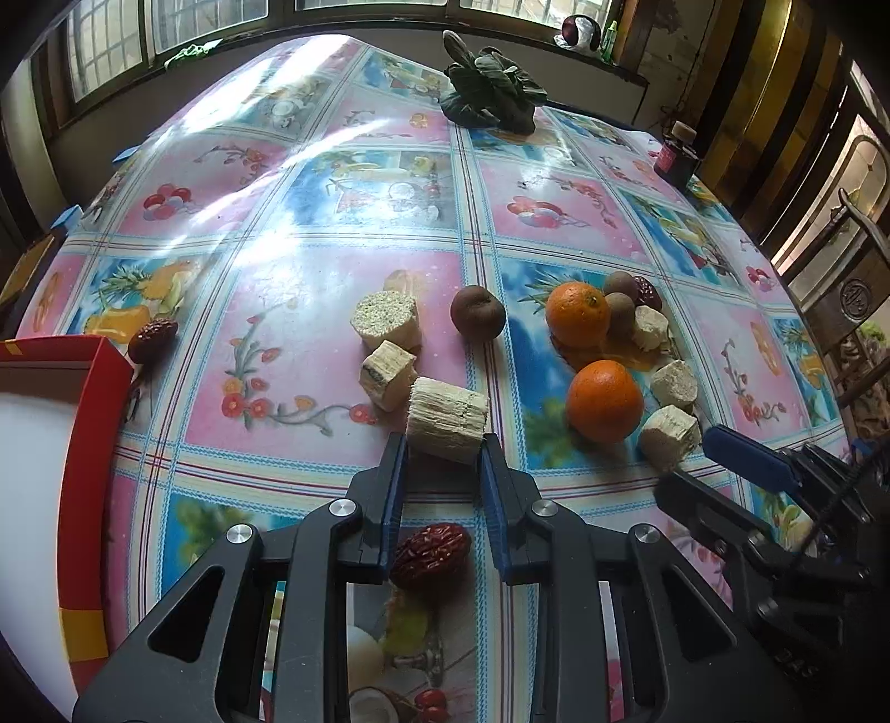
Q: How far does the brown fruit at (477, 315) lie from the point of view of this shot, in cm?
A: 14.6 centimetres
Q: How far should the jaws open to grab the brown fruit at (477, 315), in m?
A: 0.026 metres
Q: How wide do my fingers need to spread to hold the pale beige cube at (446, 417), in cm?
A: 2.6 centimetres
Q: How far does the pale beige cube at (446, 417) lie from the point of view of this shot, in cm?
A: 11.5 centimetres
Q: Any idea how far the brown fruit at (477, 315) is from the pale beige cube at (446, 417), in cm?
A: 5.2 centimetres
